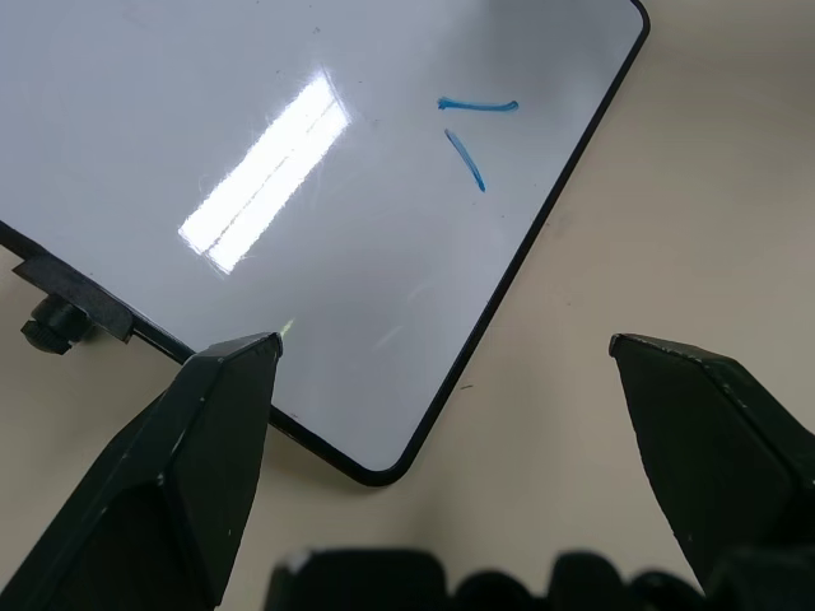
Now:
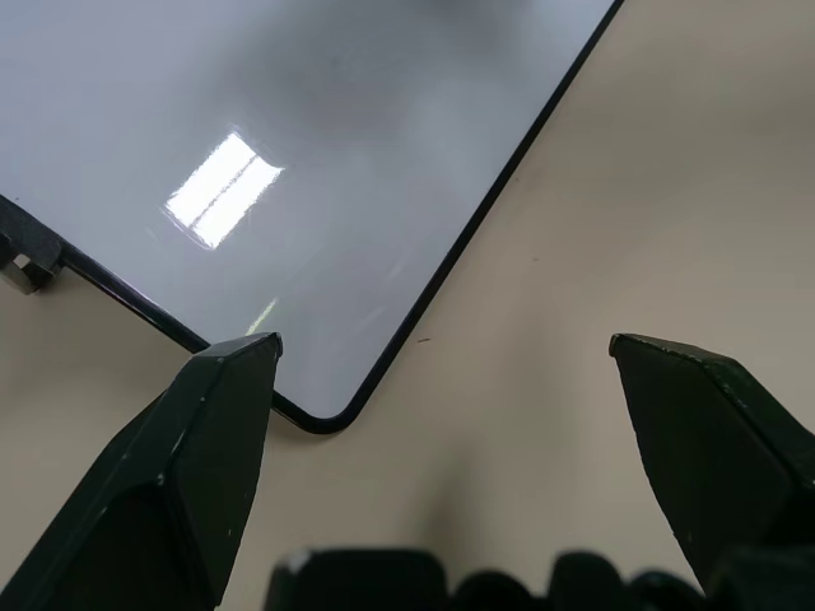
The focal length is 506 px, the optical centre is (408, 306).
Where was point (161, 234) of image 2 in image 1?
[219, 298]
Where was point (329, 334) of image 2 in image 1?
[379, 387]
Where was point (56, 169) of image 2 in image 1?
[121, 240]
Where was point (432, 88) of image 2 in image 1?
[466, 140]
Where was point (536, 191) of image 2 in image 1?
[569, 236]
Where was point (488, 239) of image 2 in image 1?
[525, 286]
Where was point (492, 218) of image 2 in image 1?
[527, 264]
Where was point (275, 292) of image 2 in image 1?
[328, 348]
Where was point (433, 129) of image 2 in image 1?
[469, 180]
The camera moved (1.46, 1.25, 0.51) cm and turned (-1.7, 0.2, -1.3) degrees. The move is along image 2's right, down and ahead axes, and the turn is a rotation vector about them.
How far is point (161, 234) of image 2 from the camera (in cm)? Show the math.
Same point in image 1: (219, 298)
Lens distortion: small
Corrected for the turn = (219, 298) rotated by (1.7, -0.2, 1.3) degrees = (217, 279)
Shift in x = 217 - 161 = 56 px
Pixels from centre = 217 - 408 = -191 px
Depth = (focal length × move right - pixels from centre × move ahead) / shift = (506 × 1.46 - (-191) × 0.51) / 56 = (738.76 - (-97.41)) / 56 = 836.17 / 56 = 14.9 cm
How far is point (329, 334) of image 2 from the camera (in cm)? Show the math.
Same point in image 1: (379, 387)
Lens distortion: small
Corrected for the turn = (379, 387) rotated by (1.7, -0.2, 1.3) degrees = (376, 371)
Shift in x = 376 - 329 = 47 px
Pixels from centre = 376 - 408 = -32 px
Depth = (focal length × move right - pixels from centre × move ahead) / shift = (506 × 1.46 - (-32) × 0.51) / 47 = (738.76 - (-16.32)) / 47 = 755.08 / 47 = 16.1 cm
